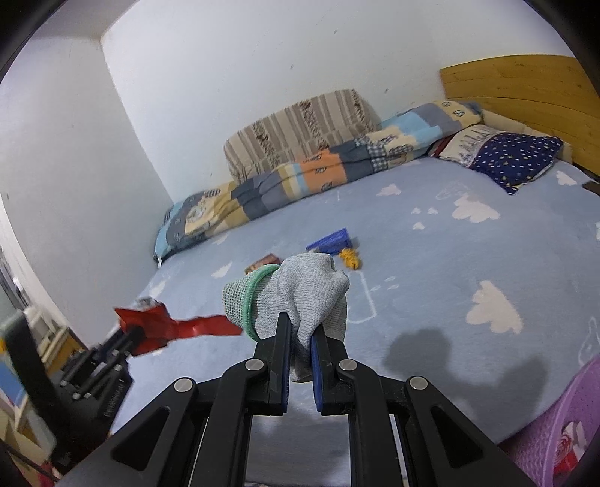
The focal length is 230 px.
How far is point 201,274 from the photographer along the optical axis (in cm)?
75.2

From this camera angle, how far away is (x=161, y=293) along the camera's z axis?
78.7 centimetres

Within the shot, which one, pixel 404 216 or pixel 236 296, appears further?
pixel 404 216

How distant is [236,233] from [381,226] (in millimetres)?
636

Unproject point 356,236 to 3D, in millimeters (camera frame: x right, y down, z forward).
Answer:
(147, -51, 543)

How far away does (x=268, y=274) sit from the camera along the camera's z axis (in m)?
0.137

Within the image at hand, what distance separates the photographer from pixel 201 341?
1.467ft

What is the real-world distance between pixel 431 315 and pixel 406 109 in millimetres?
1274

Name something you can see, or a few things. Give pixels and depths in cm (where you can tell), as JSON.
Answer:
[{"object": "starry navy pillow", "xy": [514, 157]}, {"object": "bed", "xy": [431, 262], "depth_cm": 36.1}, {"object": "striped cushion", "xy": [300, 127], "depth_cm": 102.1}, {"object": "wooden headboard", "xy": [525, 90]}, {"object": "grey glove", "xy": [300, 292], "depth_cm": 11.5}]

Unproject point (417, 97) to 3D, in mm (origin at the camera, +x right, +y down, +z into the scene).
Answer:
(711, -941, 957)

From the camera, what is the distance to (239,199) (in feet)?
3.297

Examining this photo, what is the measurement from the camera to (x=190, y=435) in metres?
0.046

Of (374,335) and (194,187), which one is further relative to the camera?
(194,187)

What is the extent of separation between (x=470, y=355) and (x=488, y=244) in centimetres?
23.3

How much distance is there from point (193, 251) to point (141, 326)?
0.924 m

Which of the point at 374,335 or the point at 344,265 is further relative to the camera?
the point at 344,265

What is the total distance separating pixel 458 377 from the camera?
0.192m

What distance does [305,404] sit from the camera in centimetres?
25.6
